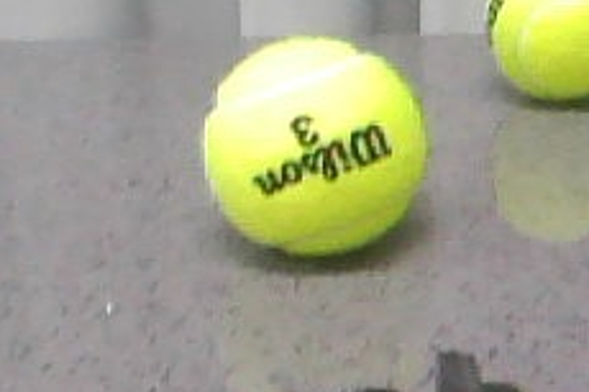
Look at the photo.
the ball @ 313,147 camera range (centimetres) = 37.3
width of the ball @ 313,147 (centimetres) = 7.0
